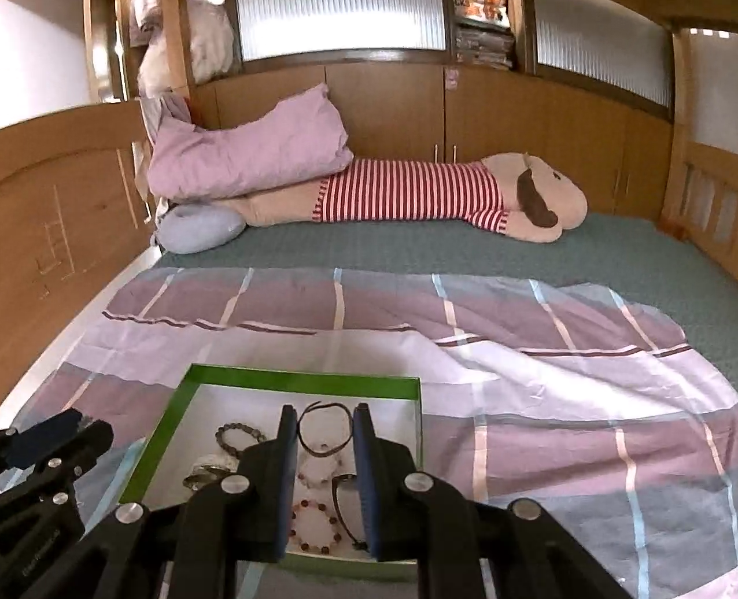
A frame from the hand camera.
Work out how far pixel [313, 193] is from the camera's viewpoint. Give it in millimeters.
Maybe 939 millimeters.
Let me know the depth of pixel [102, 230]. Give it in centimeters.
65.5 centimeters, roughly.
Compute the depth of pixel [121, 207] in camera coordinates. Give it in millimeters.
It's roughly 718 millimeters from the lens.
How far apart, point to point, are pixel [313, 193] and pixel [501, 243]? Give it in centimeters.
It comes to 51.5 centimeters.
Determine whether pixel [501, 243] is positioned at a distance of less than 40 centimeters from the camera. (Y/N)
N
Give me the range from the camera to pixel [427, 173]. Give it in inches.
Approximately 38.7 inches.
